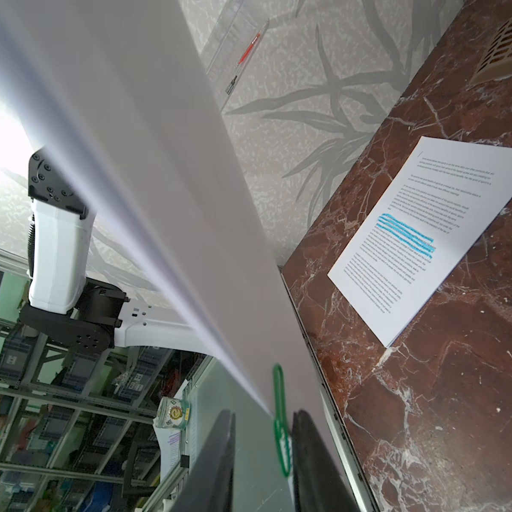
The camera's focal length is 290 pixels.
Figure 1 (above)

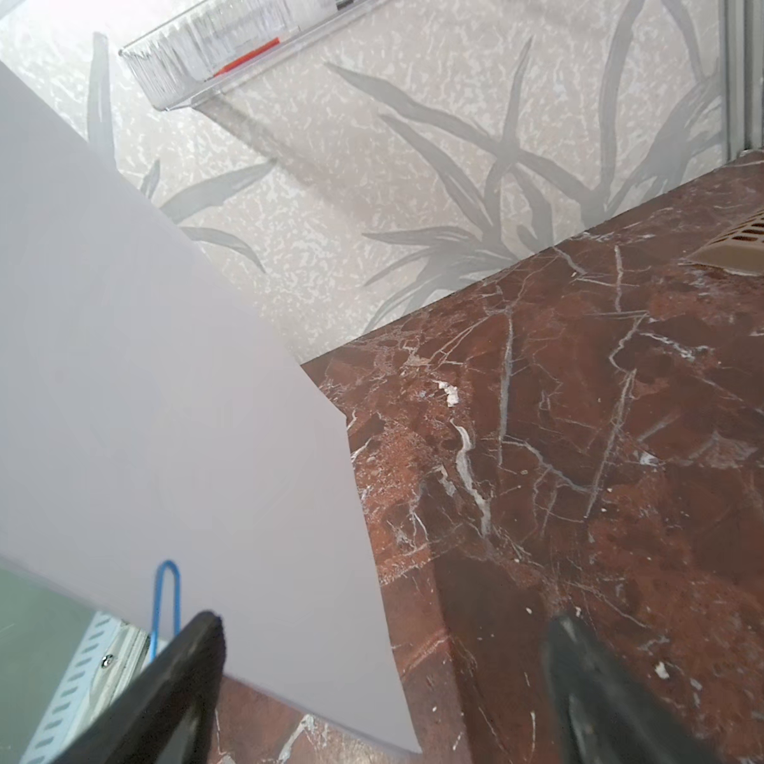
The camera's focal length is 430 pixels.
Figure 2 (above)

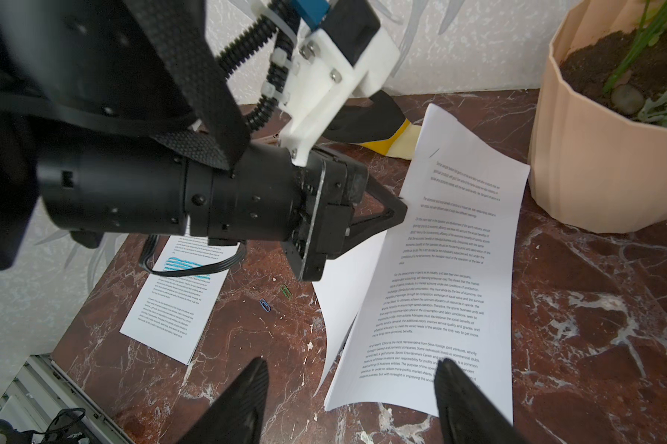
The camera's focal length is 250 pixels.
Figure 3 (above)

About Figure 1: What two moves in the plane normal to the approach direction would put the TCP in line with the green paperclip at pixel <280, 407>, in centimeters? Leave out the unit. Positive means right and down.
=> [+0.5, -1.0]
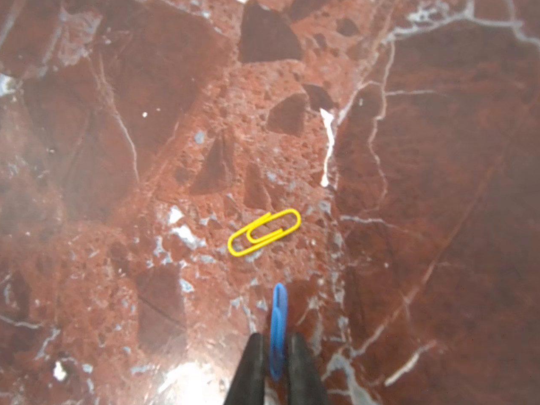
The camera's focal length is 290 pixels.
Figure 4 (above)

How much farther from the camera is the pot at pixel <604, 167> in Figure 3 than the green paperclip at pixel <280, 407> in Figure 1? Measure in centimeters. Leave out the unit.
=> 13.3
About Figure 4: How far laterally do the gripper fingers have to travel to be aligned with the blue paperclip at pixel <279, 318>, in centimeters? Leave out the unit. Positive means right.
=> +0.1
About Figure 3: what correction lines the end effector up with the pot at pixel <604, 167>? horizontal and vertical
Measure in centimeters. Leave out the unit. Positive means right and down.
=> [+22.3, -3.2]
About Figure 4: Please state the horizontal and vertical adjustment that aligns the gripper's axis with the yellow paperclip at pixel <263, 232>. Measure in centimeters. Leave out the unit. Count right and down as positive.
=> [-0.5, -2.5]
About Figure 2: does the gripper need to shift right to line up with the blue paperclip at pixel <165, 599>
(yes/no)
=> No.
